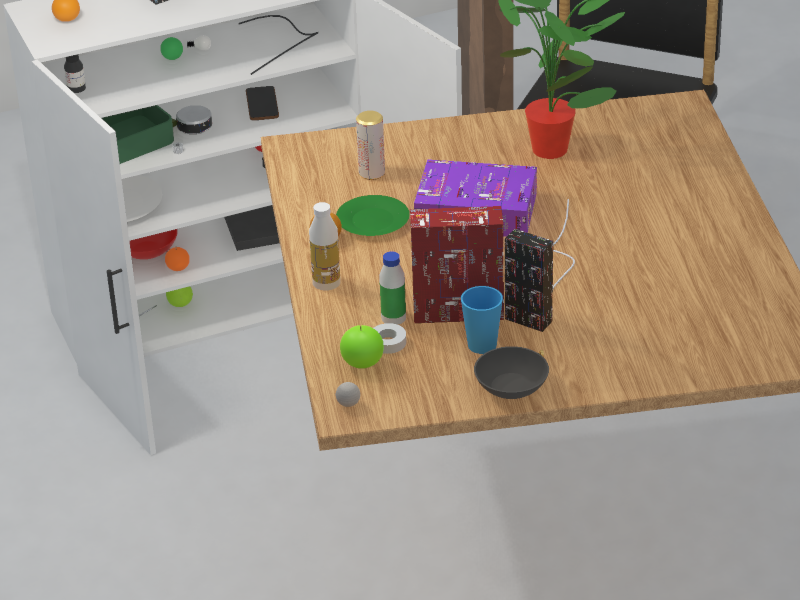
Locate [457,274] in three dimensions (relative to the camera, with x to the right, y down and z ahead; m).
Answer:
(0.103, -0.046, 3.884)

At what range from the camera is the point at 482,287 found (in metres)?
3.854

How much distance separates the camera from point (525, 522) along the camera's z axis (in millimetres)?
4821

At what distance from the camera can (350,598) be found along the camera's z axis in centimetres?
464.3

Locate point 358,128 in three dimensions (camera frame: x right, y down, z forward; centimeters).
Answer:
(-8.2, -33.8, 427.9)

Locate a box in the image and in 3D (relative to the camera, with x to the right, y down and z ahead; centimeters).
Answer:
(454, 258), at (9.7, -7.4, 386.3)

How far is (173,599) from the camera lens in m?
4.658

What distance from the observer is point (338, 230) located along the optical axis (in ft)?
13.591

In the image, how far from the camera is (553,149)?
4365 mm

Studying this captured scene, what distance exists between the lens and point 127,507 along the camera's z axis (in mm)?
4904

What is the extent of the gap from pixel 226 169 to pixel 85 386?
637 millimetres

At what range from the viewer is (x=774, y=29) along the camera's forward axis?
6.586 metres

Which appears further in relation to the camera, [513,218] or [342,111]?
[342,111]

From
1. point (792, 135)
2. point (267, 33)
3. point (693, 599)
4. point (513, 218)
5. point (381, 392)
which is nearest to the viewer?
point (381, 392)

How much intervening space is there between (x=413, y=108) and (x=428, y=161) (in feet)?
2.486

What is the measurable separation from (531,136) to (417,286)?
61.0cm

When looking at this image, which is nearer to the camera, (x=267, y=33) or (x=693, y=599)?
(x=693, y=599)

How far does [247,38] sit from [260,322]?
72.4 centimetres
